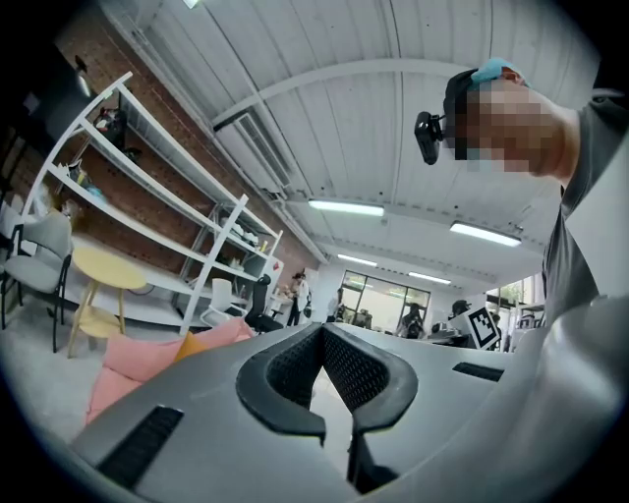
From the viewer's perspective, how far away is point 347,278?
598.7 centimetres

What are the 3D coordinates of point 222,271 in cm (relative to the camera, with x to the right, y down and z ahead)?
(-172.3, 36.9, 238.5)

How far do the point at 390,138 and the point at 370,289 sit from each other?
5211 mm

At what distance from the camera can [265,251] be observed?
2.709 meters

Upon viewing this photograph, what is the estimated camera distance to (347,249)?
433.5 centimetres

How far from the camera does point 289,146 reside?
74.70 inches

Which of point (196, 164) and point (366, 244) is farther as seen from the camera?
point (366, 244)

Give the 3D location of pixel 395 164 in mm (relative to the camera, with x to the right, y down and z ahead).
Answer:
(946, -1072, 1572)

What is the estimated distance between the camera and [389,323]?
15.930ft

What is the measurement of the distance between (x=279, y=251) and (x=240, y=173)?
210.1 centimetres

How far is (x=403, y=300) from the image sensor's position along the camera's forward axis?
502.2 cm

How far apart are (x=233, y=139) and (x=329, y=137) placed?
1327 mm

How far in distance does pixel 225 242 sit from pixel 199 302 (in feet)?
3.653

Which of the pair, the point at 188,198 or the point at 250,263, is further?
the point at 250,263

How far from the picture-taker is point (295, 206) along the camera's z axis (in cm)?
349.4

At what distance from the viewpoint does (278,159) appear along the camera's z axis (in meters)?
2.039

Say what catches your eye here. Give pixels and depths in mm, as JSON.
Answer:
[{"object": "pillow", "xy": [194, 344], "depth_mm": 486}]

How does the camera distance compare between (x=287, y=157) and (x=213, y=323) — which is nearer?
(x=213, y=323)
